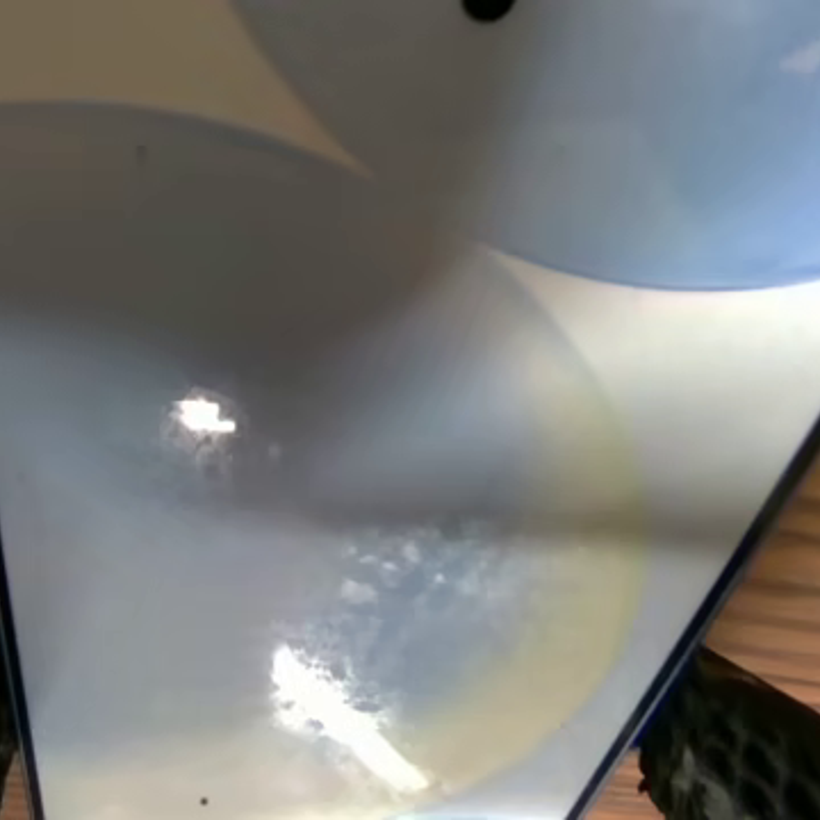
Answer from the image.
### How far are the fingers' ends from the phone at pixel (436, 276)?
The phone at pixel (436, 276) sits 2.3 in from the gripper's fingertips.

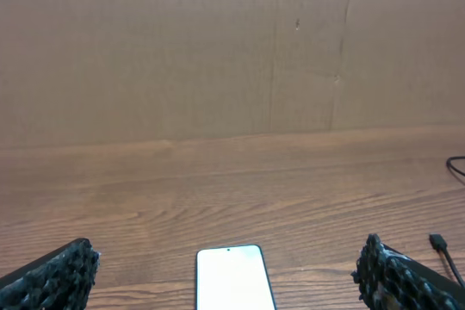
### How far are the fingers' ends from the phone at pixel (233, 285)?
The phone at pixel (233, 285) sits 8.4 in from the gripper's fingertips.

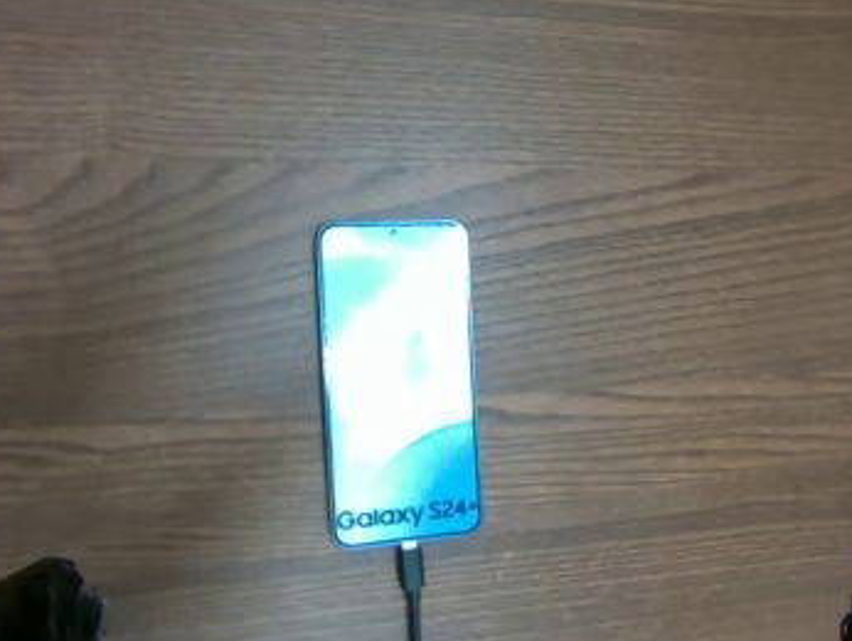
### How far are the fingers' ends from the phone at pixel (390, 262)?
The phone at pixel (390, 262) sits 12.3 in from the gripper's fingertips.

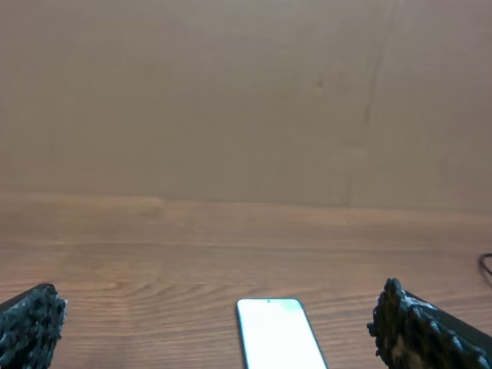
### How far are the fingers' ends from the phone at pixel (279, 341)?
The phone at pixel (279, 341) sits 10.6 in from the gripper's fingertips.

